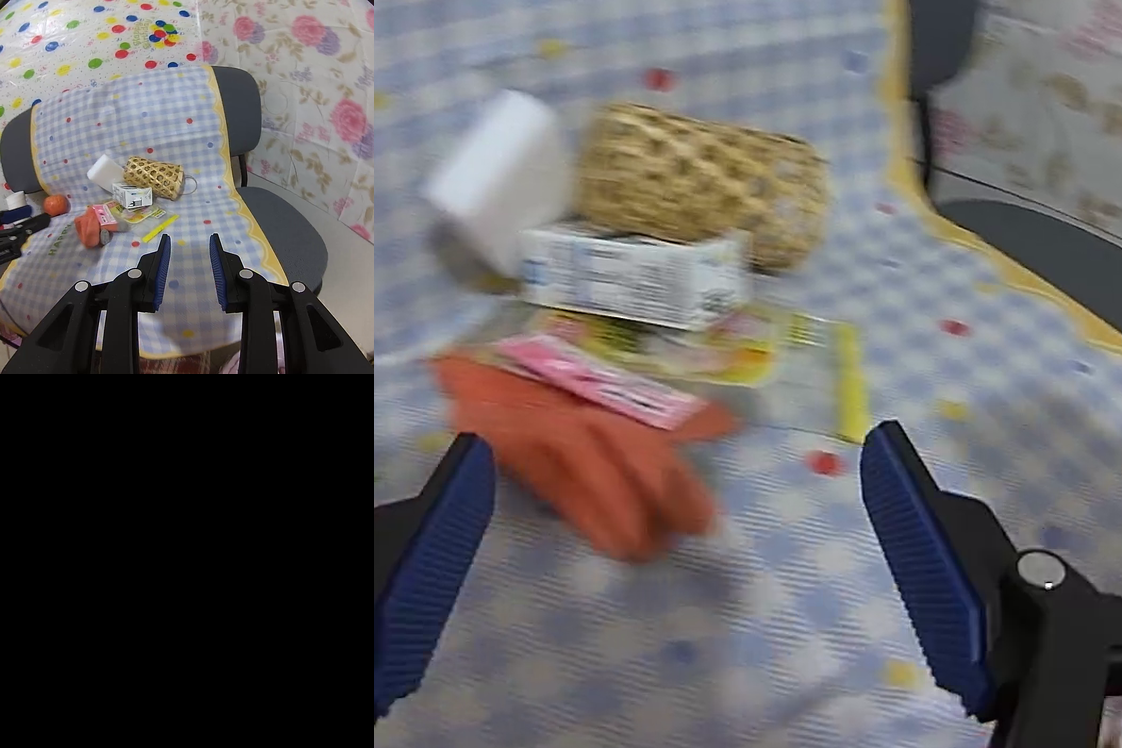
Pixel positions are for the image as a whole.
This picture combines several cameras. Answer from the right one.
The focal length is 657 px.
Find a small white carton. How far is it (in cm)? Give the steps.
Pixel: (636, 276)
Edge pixels: (632, 321), (638, 237)
Size in the image = √((638 − 632)² + (321 − 237)²) = 84 px
Physical size ≈ 4.3 cm
Depth = focal length × physical size ÷ size in the image = 657 × 4.3 ÷ 84 = 33.6 cm
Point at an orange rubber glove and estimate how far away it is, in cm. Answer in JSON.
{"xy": [593, 478], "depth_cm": 22.9}
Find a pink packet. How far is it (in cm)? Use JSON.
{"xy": [604, 386], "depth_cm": 28.2}
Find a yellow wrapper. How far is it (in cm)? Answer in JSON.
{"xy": [784, 358], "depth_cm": 32.9}
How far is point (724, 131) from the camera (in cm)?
37.2
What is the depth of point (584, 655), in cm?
19.8
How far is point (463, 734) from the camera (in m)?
0.172
